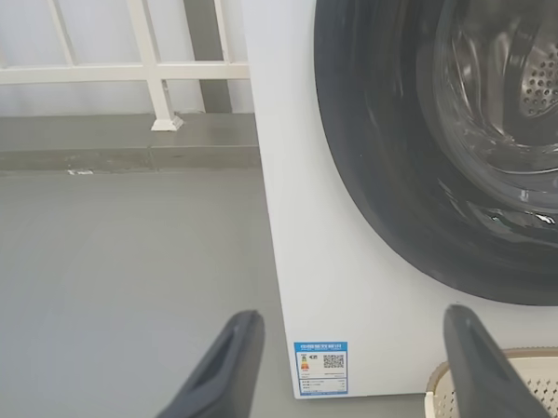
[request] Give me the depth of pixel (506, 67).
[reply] ~413 millimeters
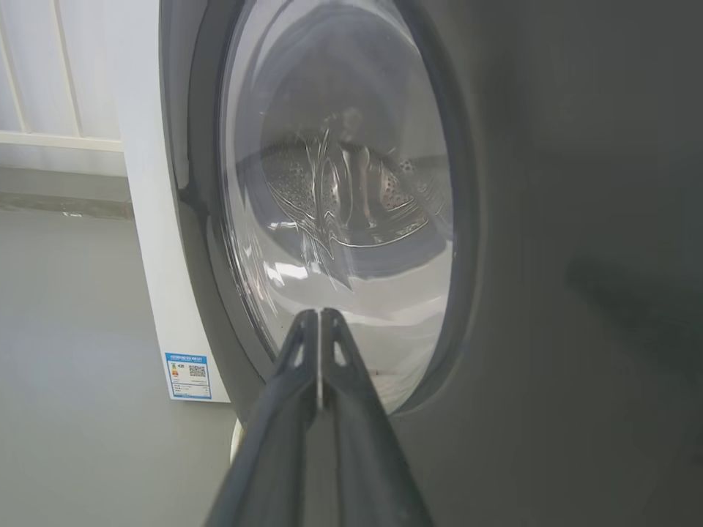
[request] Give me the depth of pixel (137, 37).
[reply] ~350 millimeters
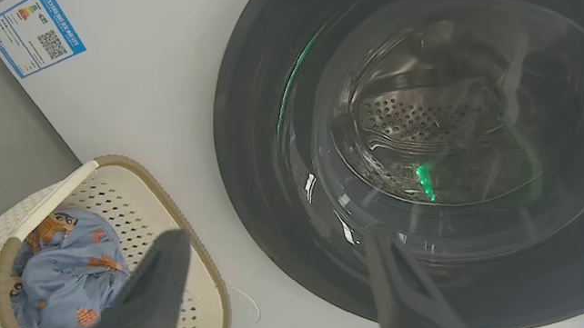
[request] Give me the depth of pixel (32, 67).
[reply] ~491 millimeters
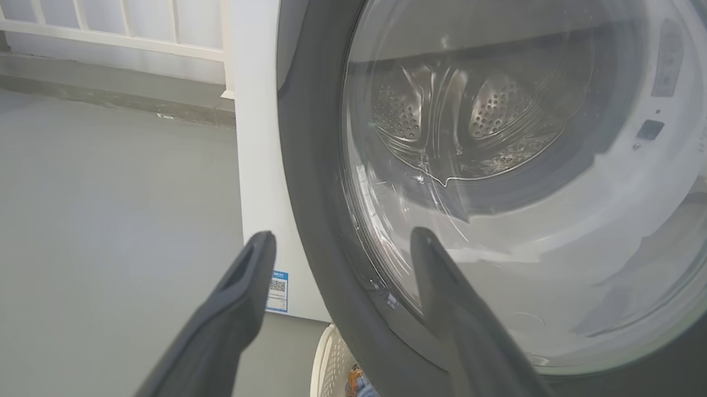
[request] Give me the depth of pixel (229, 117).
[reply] ~1183 millimeters
